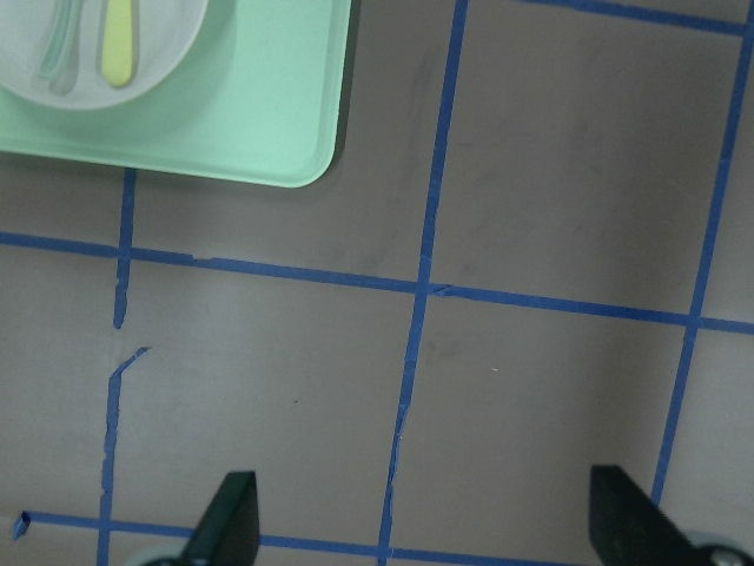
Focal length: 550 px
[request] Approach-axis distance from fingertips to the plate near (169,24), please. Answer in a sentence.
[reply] The forward distance from the fingertips along the gripper's pointing direction to the plate near (169,24) is 11 inches.
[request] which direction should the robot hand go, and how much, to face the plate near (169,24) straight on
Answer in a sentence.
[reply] To line the gripper up with the plate near (169,24), it should move 7 inches left and 9 inches up.
